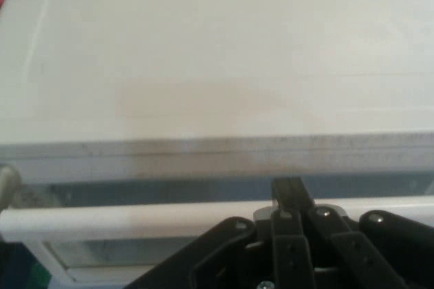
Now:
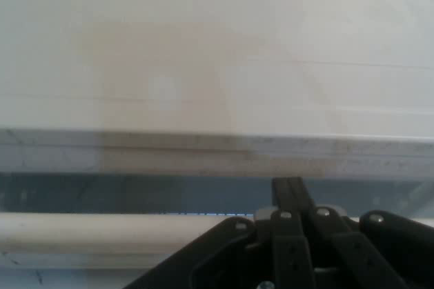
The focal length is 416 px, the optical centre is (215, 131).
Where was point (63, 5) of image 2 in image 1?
[117, 49]
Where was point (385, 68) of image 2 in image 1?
[379, 76]
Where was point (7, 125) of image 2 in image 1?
[82, 140]
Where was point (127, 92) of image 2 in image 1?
[171, 109]
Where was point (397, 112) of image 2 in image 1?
[391, 110]
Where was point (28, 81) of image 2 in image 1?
[95, 106]
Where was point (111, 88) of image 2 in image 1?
[158, 107]
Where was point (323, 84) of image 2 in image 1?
[327, 92]
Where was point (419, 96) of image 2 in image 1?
[409, 96]
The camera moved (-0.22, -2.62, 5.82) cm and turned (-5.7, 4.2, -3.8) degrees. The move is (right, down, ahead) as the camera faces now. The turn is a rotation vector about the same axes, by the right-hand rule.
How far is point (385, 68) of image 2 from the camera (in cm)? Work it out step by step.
In image 1: (379, 76)
Lens distortion: small
With the camera's turn undone = (379, 76) rotated by (5.7, -4.2, 3.8) degrees = (352, 45)
Parallax in x = 352 - 385 = -33 px
Pixels from centre = 352 - 215 = 137 px
Depth = (focal length × move right - pixels from centre × move ahead) / parallax = (416 × (-0.22) - 137 × 5.82) / (-33) = (-91.52 - 797.34) / (-33) = -888.86 / (-33) = 26.9 cm
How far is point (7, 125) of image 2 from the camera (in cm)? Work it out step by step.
In image 1: (82, 140)
Lens distortion: small
With the camera's turn undone = (82, 140) rotated by (5.7, -4.2, 3.8) degrees = (48, 88)
Parallax in x = 48 - 7 = 41 px
Pixels from centre = 48 - 215 = -167 px
Depth = (focal length × move right - pixels from centre × move ahead) / parallax = (416 × (-0.22) - (-167) × 5.82) / 41 = (-91.52 - (-971.94)) / 41 = 880.42 / 41 = 21.5 cm
